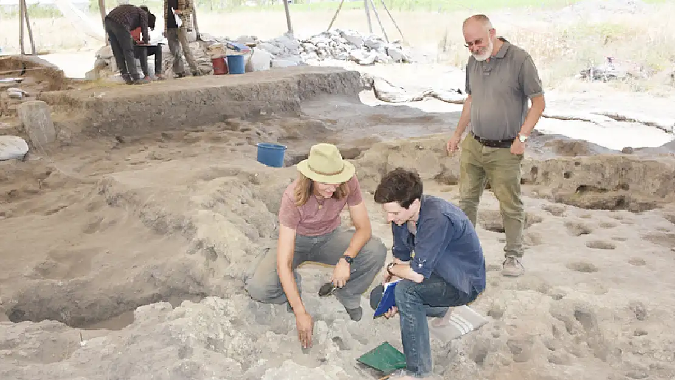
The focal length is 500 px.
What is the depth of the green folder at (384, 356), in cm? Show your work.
Opposite edges: (356, 359), (405, 366)
Physical size ≈ 24.0 cm
Size in the image = √((405 − 356)² + (366 − 359)²) = 49 px
Distance = focal length × physical size / size in the image = 500 × 24.0 / 49 = 244.9 cm
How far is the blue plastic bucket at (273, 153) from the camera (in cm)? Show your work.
Opposite edges: (256, 154), (284, 154)
Physical size ≈ 30.4 cm
Size in the image = 284 − 256 = 28 px
Distance = focal length × physical size / size in the image = 500 × 30.4 / 28 = 542.9 cm
